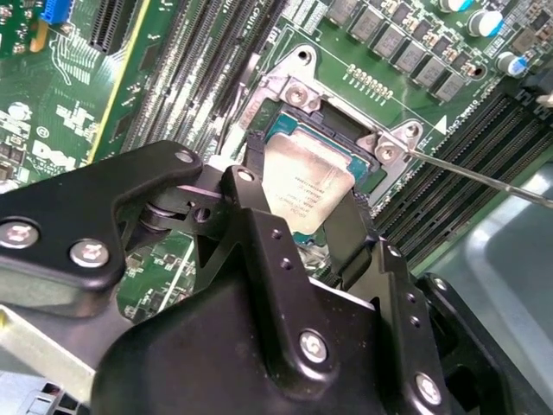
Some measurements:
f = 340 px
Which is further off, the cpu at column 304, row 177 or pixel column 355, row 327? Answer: The more distant is the cpu at column 304, row 177.
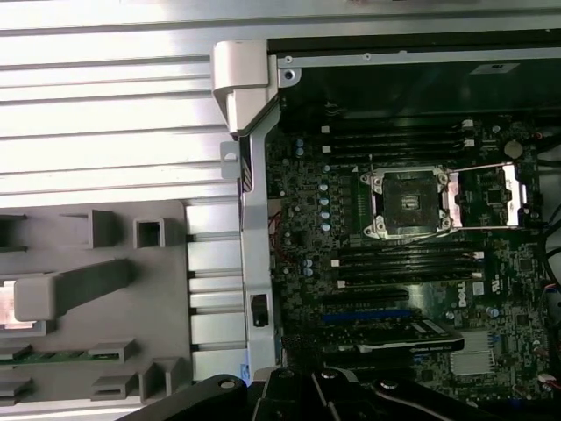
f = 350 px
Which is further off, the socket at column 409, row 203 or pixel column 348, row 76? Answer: The more distant is the socket at column 409, row 203.
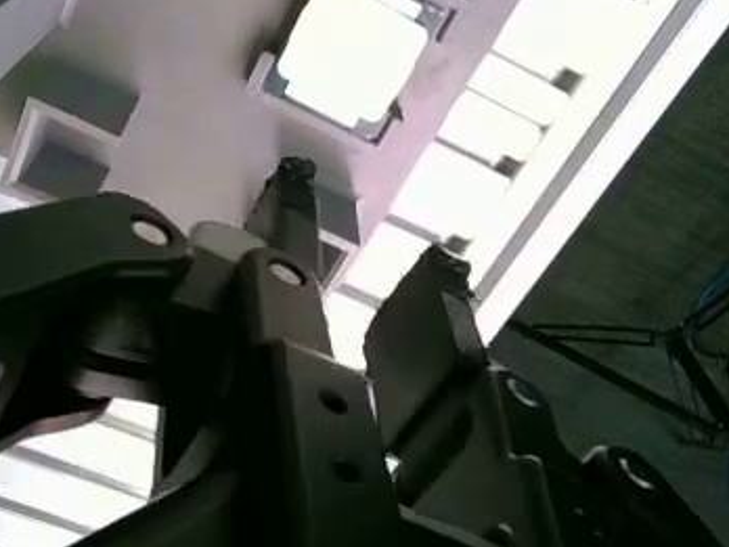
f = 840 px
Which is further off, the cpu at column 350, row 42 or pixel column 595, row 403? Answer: The more distant is pixel column 595, row 403.
